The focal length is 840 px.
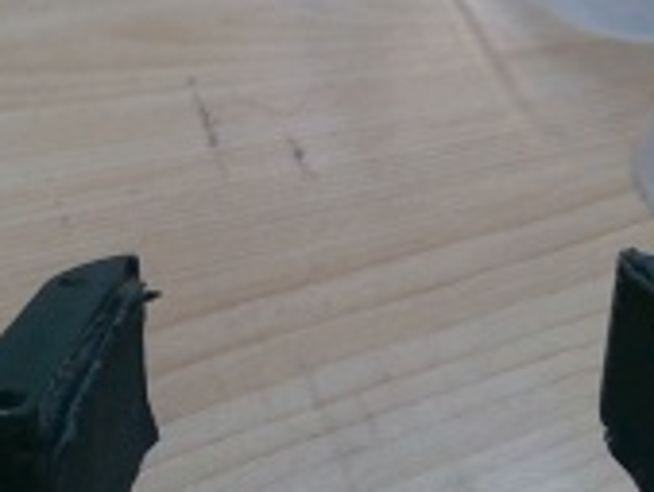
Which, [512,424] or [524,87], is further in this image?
[524,87]

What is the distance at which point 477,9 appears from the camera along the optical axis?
0.28 m

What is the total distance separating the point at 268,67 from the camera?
0.828ft

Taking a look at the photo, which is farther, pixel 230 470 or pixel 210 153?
pixel 210 153

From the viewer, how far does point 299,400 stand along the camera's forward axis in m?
0.18

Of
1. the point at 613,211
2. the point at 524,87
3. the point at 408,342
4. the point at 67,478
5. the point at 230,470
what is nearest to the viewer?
the point at 67,478

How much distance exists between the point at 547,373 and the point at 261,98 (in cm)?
11.2

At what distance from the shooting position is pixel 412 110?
0.24 m

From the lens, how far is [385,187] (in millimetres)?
224

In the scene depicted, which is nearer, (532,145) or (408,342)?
(408,342)

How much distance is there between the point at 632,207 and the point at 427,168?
0.180ft

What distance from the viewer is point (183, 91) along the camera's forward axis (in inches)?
9.59

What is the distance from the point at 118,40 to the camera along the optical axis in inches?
10.09

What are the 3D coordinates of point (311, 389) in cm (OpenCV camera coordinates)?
(-0.4, 3.1, 18.2)

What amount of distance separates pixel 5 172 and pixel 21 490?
0.538ft

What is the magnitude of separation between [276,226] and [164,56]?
0.07 meters

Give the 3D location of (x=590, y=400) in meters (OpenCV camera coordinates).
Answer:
(0.057, 0.034, 0.186)

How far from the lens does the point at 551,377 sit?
0.620 feet

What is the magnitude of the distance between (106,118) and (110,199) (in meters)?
0.03

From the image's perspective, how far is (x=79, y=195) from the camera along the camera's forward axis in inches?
8.41

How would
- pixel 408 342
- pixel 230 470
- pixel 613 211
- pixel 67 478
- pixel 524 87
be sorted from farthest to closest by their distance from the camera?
pixel 524 87
pixel 613 211
pixel 408 342
pixel 230 470
pixel 67 478

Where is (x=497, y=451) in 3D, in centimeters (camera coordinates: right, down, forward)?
(3.5, 4.3, 17.6)
